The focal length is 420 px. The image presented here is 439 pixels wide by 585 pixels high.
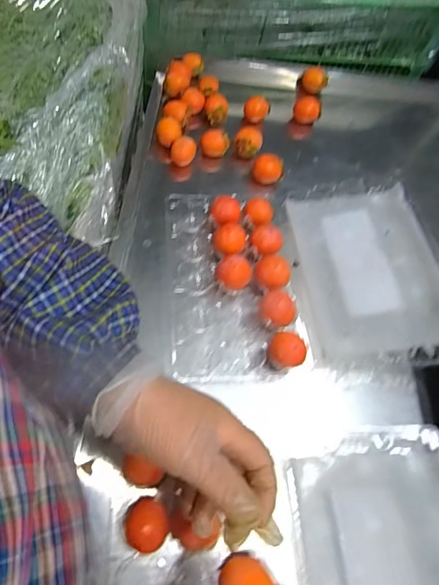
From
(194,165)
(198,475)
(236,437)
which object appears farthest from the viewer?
(194,165)

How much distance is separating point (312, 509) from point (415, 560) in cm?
8.5

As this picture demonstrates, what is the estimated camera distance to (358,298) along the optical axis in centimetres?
51.6

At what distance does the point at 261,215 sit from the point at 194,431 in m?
0.323

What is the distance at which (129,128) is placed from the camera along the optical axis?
62.4cm

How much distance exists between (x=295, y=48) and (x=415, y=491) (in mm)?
718

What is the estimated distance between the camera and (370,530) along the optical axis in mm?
439

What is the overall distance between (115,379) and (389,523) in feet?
0.987

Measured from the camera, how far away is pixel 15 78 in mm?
432

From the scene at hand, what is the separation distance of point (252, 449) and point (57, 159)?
32.2cm

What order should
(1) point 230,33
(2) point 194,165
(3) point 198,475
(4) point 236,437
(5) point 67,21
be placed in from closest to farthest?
(3) point 198,475 → (4) point 236,437 → (5) point 67,21 → (2) point 194,165 → (1) point 230,33

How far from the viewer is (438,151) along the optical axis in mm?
727

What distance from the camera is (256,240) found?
52.2cm

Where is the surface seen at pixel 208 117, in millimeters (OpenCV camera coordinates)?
(-18, -283, 639)

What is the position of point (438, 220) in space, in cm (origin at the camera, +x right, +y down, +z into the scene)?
(30.7, -10.9, 63.6)

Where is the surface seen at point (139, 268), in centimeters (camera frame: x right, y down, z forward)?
(-10.4, -3.2, 52.6)

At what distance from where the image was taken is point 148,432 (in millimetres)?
281

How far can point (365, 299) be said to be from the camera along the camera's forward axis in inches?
20.24

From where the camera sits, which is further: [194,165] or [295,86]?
[295,86]

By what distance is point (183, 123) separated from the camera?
2.024ft

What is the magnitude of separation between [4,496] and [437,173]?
718mm

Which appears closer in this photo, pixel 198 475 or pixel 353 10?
pixel 198 475
